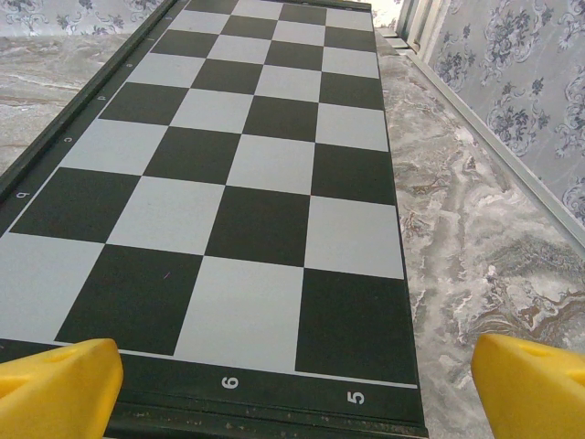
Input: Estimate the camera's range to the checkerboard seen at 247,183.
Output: About 16.7cm
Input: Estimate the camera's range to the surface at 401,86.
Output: About 32.1cm
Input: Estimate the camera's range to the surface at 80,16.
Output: About 36.3cm
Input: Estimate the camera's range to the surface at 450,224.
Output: About 21.4cm
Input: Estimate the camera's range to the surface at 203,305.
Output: About 12.6cm
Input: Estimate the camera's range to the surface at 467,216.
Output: About 22.0cm
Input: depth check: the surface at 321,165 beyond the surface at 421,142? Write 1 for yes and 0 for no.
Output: 0
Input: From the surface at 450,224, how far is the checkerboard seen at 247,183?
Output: About 12.7cm
